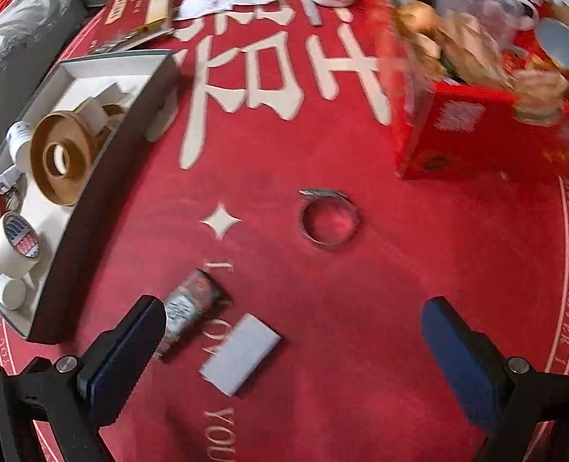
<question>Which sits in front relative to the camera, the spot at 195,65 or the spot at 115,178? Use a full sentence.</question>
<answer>The spot at 195,65 and the spot at 115,178 differ in depth, and the closer of them is the spot at 115,178.</answer>
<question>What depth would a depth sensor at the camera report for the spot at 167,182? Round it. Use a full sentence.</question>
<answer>The photo places the spot at 167,182 at a depth of 23cm.</answer>
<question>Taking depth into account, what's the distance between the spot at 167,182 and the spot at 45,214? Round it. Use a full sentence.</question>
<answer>The direct distance between the spot at 167,182 and the spot at 45,214 works out to 13cm.</answer>
